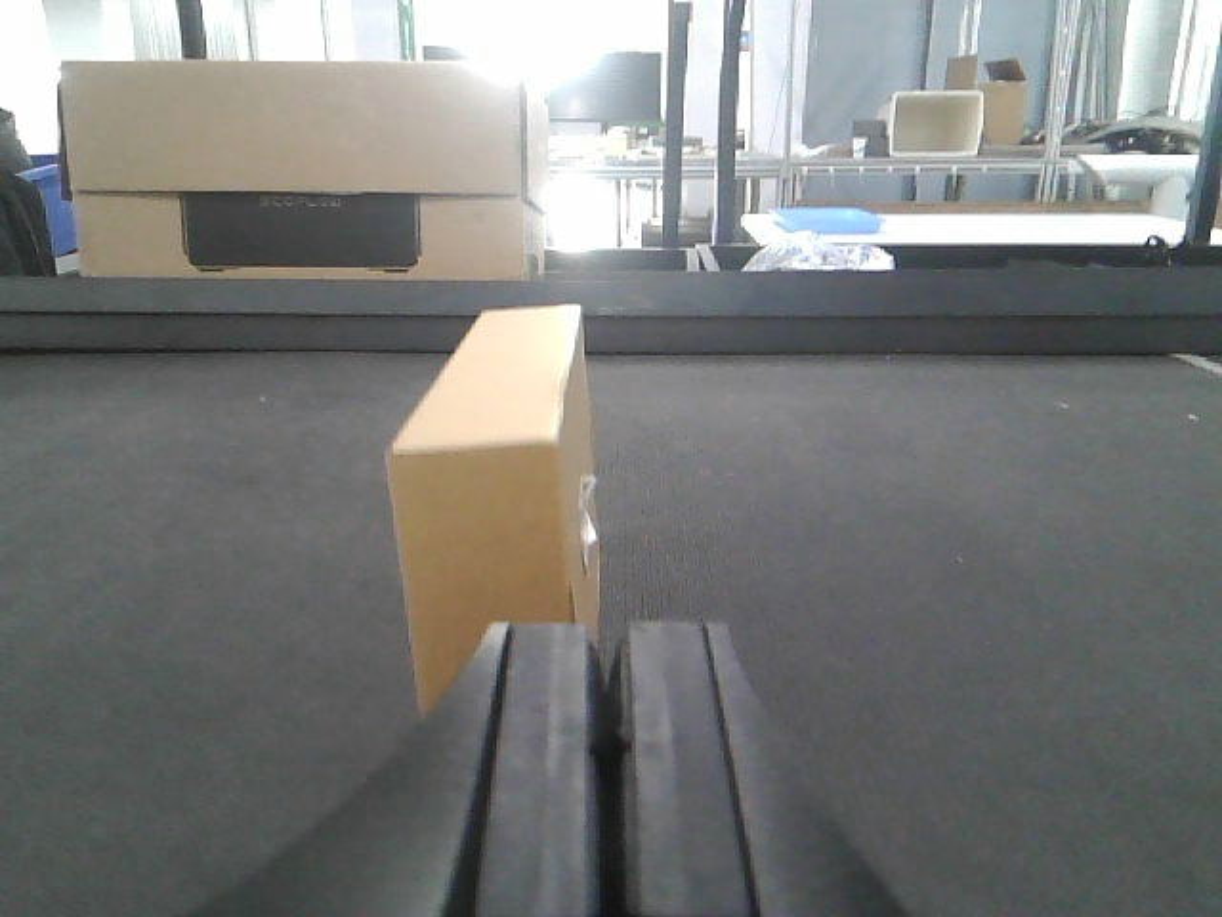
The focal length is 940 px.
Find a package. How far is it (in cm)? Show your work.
Location: (384, 170)
Edge pixels: (304, 63), (304, 276)
Size in pixels = 276 − 63 = 213 px
Real size ≈ 20.9 cm
Depth = focal length × real size ÷ size in pixels = 940 × 20.9 ÷ 213 = 92.2 cm
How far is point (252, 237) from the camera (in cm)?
97.8
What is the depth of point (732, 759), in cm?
9.1
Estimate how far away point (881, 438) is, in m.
0.74
